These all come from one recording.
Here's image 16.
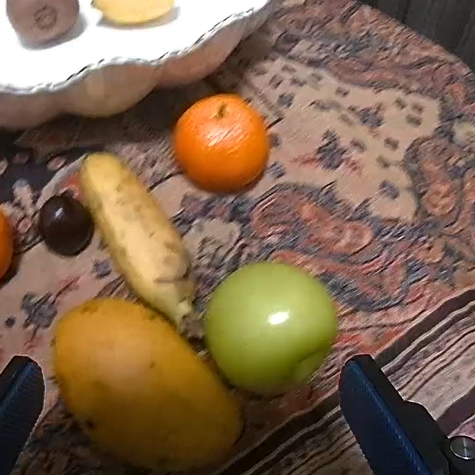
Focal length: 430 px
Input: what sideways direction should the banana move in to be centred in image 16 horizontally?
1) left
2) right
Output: 2
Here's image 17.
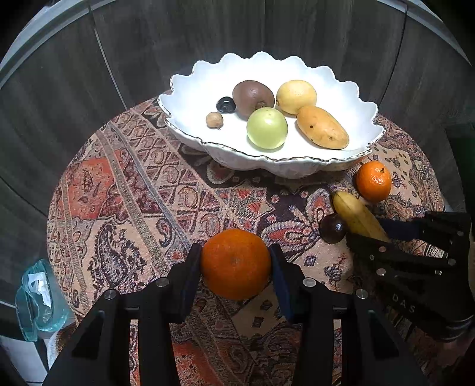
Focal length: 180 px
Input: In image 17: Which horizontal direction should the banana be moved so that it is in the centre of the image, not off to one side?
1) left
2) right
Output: 1
